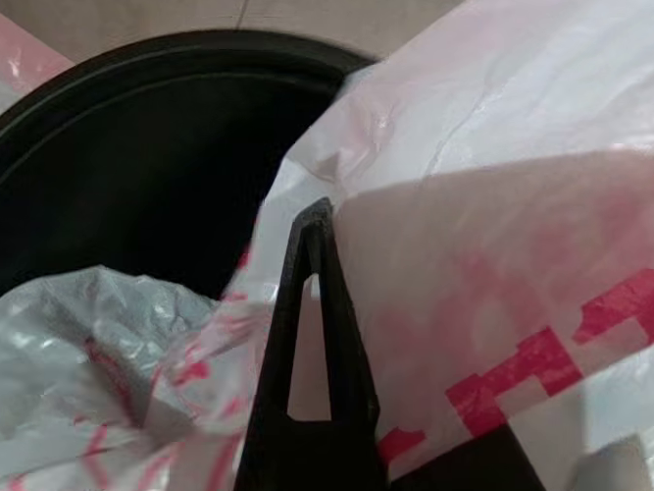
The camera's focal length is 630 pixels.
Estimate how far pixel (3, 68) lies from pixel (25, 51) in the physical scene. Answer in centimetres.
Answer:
1.2 centimetres.
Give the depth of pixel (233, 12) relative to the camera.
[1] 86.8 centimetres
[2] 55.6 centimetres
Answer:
2
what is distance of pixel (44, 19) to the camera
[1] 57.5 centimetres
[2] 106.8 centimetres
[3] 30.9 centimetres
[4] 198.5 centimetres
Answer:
1
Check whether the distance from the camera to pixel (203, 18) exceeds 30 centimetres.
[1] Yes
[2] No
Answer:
1
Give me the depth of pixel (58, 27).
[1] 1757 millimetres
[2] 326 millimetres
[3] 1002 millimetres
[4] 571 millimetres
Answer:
4
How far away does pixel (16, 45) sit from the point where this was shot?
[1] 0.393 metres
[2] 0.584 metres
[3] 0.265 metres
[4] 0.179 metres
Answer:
3
